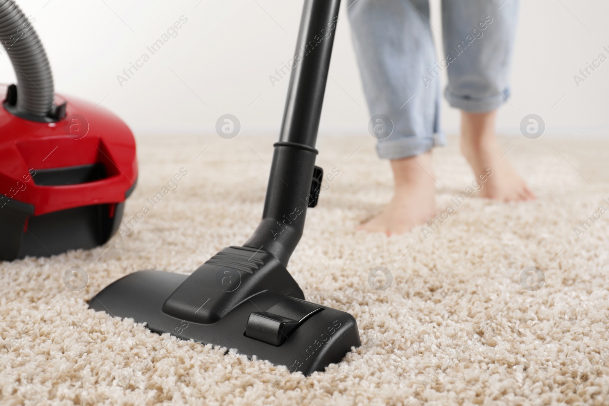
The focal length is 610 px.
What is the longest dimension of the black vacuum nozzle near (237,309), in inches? Roughly 10.0 in.
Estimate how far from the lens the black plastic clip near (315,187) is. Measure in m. Roughly 0.694 m.
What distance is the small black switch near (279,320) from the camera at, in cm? Roughly 57.3 cm.
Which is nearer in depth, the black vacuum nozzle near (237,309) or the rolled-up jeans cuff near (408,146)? The black vacuum nozzle.
